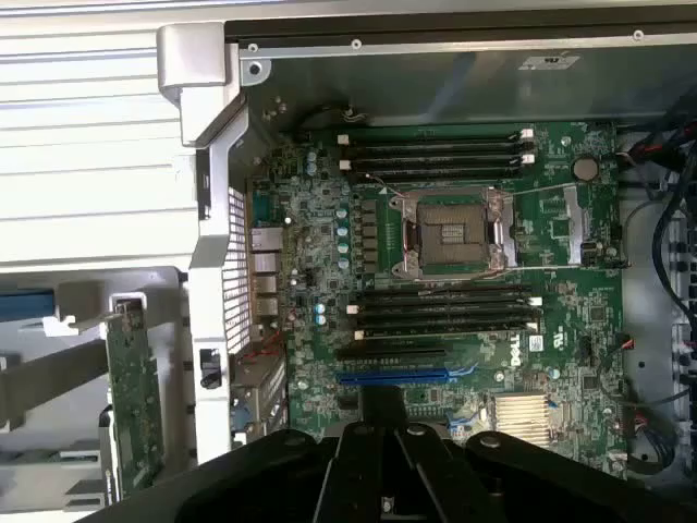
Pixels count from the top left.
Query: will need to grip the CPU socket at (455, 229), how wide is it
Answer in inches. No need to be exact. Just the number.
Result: 3
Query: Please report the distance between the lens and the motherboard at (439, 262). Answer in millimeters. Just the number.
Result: 353
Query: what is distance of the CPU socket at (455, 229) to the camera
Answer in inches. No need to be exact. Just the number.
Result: 14
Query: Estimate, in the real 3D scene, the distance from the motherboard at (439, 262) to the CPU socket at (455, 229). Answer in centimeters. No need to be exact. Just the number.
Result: 3
